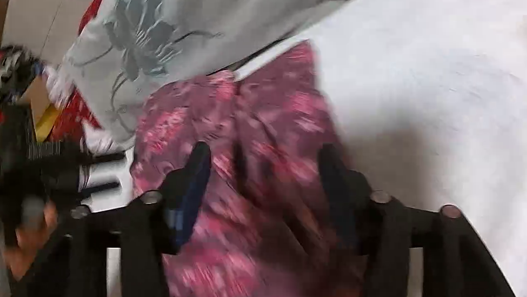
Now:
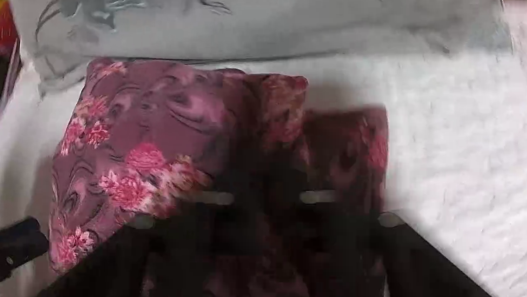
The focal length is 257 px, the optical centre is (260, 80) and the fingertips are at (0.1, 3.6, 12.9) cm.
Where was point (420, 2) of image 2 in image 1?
out of view
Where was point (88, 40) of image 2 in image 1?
[151, 89]
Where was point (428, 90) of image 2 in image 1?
[341, 22]
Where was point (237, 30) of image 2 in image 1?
[231, 43]
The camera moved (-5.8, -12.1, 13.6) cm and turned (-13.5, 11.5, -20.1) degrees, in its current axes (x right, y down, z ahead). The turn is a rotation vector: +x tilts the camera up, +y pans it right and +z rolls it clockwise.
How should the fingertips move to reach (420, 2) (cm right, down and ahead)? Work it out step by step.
In image 1: out of view, so can't triangulate
Estimated depth ≈ 17.4 cm
Right of the camera ≈ 13.1 cm
Down from the camera ≈ -6.4 cm
From the fingertips = (right, down, depth) − fingertips = (13.1, -6.4, 17.4) − (0.1, 3.6, 12.9) = (13.0, -10.0, 4.5) cm
Between the fingers? no
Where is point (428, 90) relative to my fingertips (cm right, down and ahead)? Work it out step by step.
In image 1: (341, 22)
Lens distortion: too large to triangulate
Estimated depth ≈ 15.4 cm
Right of the camera ≈ 11.9 cm
Down from the camera ≈ 0.7 cm
From the fingertips = (right, down, depth) − fingertips = (11.9, 0.7, 15.4) − (0.1, 3.6, 12.9) = (11.8, -2.9, 2.5) cm
Between the fingers? no
